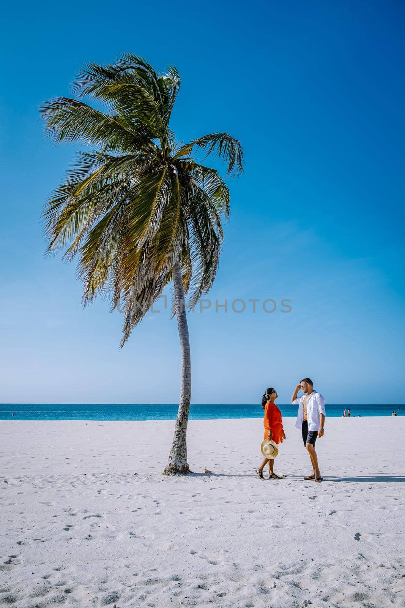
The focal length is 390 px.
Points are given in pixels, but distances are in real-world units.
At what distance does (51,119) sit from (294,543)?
9107mm

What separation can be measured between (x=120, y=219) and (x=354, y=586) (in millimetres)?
7476

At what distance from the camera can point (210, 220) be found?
8992mm

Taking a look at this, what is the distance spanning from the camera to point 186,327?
8.64 m

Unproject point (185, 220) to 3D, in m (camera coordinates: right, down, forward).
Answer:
(-0.37, -1.82, 8.59)

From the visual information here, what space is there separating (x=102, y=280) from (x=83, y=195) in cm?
204

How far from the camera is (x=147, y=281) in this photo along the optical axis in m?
8.48

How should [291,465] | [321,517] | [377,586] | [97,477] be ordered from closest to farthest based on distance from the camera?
[377,586] → [321,517] → [97,477] → [291,465]

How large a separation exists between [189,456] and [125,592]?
7.95 m

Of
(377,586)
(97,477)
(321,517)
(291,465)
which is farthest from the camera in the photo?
(291,465)

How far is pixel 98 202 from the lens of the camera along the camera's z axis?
354 inches

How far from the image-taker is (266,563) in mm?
3646

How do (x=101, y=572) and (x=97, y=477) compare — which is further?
(x=97, y=477)

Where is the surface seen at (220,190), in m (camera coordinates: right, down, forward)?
(0.46, -2.85, 9.96)

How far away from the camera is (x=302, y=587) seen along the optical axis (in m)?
3.18

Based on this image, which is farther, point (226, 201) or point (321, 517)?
point (226, 201)

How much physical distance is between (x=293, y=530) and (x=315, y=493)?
6.18ft

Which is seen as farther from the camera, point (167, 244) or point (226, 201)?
point (226, 201)

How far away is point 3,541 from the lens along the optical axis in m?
4.20

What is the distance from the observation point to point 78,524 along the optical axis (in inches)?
187

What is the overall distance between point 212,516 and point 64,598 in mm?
2451

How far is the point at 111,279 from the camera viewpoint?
9.93 m

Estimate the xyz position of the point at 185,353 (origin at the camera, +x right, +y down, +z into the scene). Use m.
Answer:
(-0.37, 1.07, 8.55)
